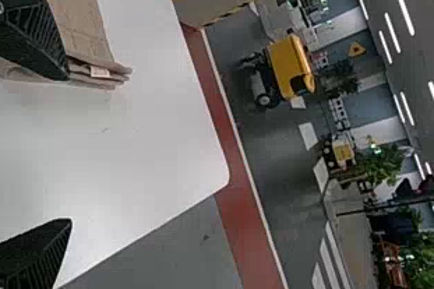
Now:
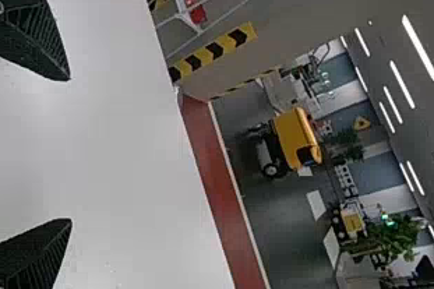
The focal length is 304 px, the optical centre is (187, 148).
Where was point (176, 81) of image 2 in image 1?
hidden
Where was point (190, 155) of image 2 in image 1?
[185, 50]
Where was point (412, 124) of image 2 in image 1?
[410, 53]
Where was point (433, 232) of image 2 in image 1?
[417, 160]
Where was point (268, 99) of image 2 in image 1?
[263, 28]
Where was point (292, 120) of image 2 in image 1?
[287, 48]
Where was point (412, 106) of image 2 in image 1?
[412, 33]
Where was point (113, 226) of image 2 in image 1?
[125, 89]
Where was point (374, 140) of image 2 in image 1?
[370, 72]
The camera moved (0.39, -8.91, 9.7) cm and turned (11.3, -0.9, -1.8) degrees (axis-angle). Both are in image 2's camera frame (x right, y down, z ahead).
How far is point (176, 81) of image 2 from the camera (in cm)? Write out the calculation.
In image 1: hidden, so can't triangulate
Depth ≈ 246.0 cm
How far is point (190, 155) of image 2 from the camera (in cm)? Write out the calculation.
In image 1: (185, 50)
Lens distortion: small
Corrected for the turn = (185, 50) rotated by (-11.3, 0.9, 1.8) degrees = (192, 113)
Shift in y = 113 - 155 = -42 px
Pixels from centre = 113 - 148 = -35 px
Depth = (focal length × move down - pixels from centre × move ahead) / shift = (304 × (-8.91) - (-35) × 9.7) / (-42) = (-2708.64 - (-339.5)) / (-42) = -2369.14 / (-42) = 56.4 cm
